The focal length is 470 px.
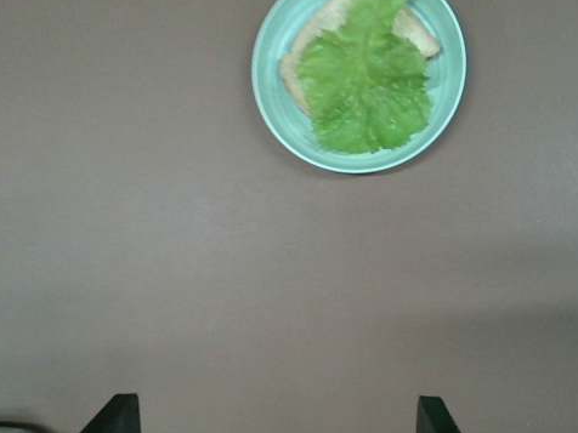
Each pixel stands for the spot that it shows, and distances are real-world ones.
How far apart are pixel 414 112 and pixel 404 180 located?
64mm

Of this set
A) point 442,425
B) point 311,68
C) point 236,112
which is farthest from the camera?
point 236,112

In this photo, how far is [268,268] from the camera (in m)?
0.475

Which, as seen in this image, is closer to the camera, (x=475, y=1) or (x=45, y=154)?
(x=475, y=1)

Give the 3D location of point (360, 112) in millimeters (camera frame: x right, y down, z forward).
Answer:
(66, -96, 440)

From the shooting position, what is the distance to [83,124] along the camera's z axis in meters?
0.509

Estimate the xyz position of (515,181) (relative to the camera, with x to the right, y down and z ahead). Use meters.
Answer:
(0.216, -0.033, 0.441)

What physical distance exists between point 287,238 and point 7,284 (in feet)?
1.029

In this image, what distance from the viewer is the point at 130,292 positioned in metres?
0.498

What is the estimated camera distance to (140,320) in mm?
496

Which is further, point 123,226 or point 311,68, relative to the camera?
point 123,226

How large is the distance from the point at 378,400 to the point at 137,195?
1.060 ft

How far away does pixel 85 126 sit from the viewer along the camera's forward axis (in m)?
0.508

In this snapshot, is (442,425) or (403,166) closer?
(442,425)

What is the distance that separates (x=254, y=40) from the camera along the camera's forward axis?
19.02 inches

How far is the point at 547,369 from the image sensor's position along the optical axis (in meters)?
0.432

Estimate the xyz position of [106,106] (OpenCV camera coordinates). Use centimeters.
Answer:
(-19.0, -11.5, 50.5)

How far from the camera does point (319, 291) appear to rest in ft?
1.532

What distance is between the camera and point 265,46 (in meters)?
0.464

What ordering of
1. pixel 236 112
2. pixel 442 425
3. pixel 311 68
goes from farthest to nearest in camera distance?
pixel 236 112
pixel 311 68
pixel 442 425

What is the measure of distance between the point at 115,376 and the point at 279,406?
0.180m

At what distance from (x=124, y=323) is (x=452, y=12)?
44.3cm

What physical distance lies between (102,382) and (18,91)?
325 millimetres
